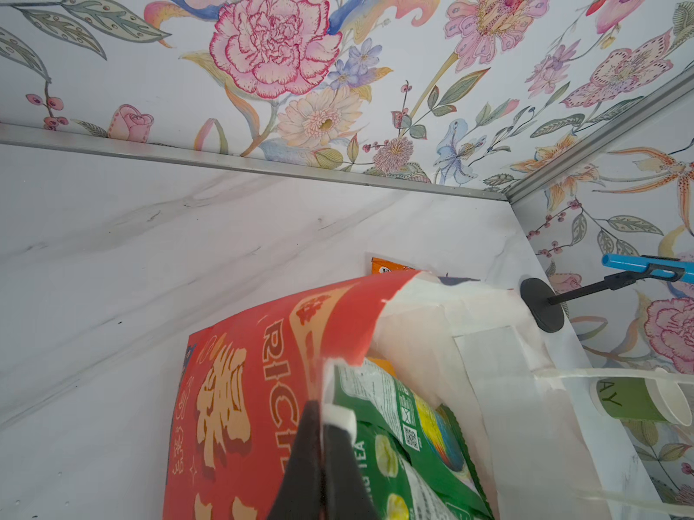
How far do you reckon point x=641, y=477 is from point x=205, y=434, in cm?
~85.5 cm
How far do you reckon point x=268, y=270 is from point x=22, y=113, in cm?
~33.6 cm
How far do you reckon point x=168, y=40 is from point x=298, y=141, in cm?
~21.9 cm
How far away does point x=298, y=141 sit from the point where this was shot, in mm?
~482 mm
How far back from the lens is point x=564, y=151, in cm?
~77.4 cm
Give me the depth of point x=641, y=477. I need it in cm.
~62.2 cm
